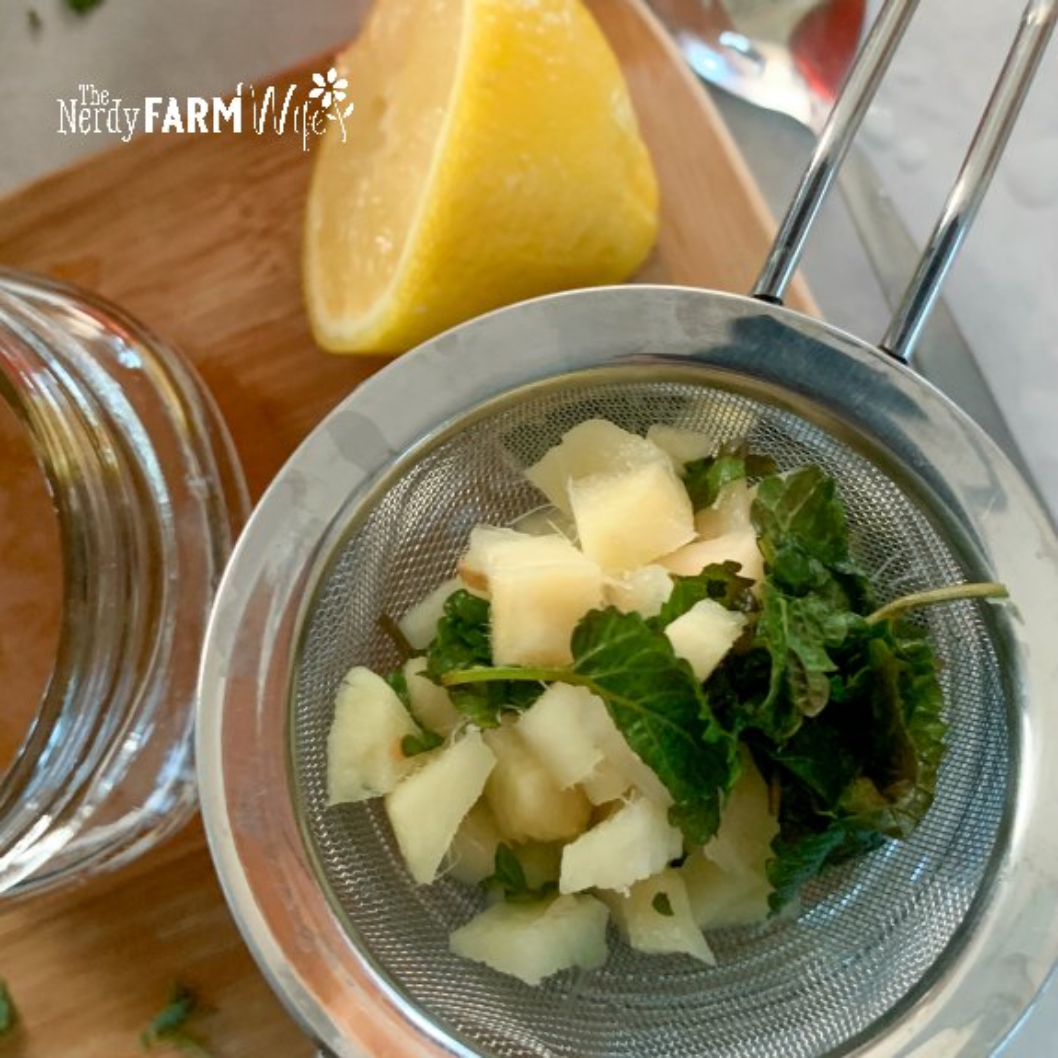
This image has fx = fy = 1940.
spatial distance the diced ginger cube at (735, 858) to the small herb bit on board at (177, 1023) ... 59 mm
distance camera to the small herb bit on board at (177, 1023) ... 193 mm
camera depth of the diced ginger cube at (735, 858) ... 178 mm
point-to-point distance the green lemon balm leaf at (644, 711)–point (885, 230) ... 75 mm
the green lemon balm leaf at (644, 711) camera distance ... 167 mm
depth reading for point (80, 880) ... 193 mm
